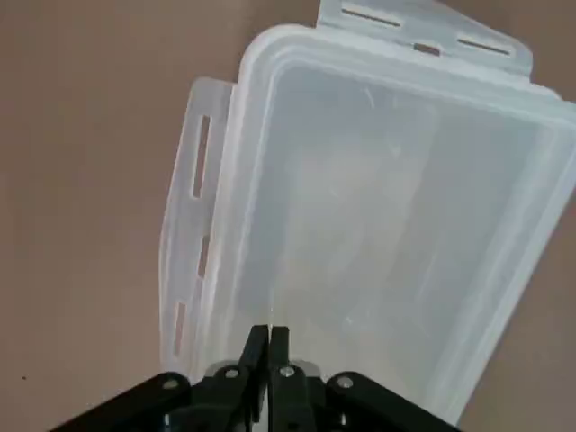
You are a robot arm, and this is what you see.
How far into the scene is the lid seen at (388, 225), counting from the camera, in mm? The camera is 283 mm from the lid seen at (388, 225).
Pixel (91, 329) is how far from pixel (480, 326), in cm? approx 35.1 cm
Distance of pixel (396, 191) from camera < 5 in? No
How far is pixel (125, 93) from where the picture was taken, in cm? It's about 24.7 cm away.
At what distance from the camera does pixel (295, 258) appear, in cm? It's about 28.9 cm away.
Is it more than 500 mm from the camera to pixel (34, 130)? No
